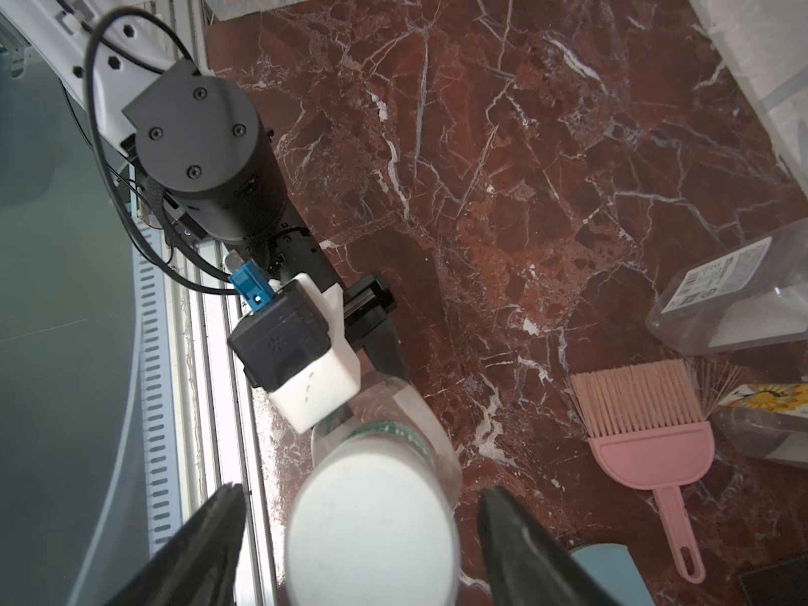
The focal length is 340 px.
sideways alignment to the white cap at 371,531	right by 0.1 inches
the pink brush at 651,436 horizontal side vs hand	right
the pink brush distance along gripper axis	8.0 inches
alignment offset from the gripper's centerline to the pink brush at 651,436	right by 12.0 inches, down by 7.4 inches
